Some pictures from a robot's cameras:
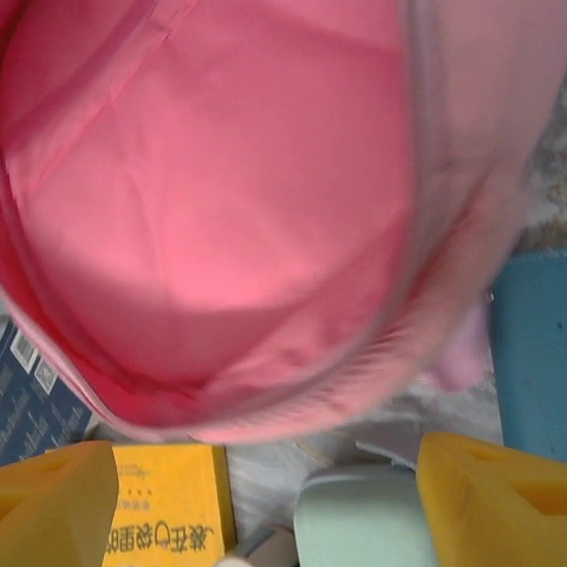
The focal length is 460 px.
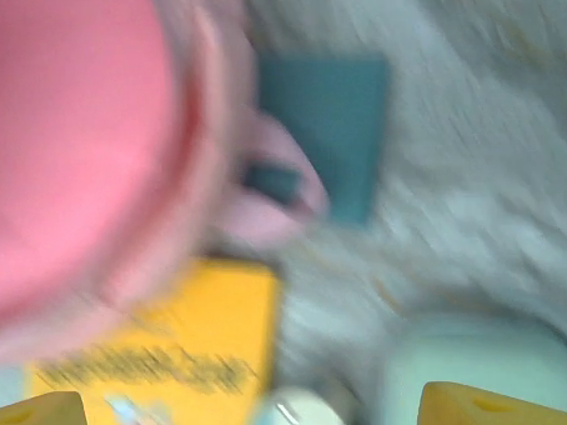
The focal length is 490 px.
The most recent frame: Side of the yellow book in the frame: left.
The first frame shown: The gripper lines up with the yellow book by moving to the left.
